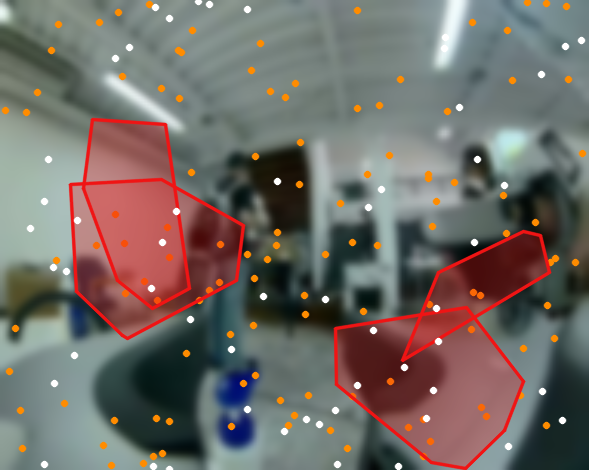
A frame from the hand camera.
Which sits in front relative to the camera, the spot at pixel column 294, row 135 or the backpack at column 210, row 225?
The backpack at column 210, row 225
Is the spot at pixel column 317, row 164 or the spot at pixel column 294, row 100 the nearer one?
The spot at pixel column 294, row 100
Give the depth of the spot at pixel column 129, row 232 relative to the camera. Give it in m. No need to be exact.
2.4 m
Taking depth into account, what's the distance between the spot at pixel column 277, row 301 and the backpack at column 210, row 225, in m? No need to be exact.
1.5 m
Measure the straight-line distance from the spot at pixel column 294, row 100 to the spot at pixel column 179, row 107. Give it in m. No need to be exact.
1.6 m
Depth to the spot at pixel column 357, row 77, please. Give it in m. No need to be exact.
1.7 m
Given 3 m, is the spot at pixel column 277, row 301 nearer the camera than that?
Yes
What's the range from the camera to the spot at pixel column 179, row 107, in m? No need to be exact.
1.9 m
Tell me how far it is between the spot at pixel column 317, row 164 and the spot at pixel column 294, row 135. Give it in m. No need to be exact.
0.6 m
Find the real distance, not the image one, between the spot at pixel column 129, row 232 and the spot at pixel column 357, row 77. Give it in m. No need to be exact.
3.9 m
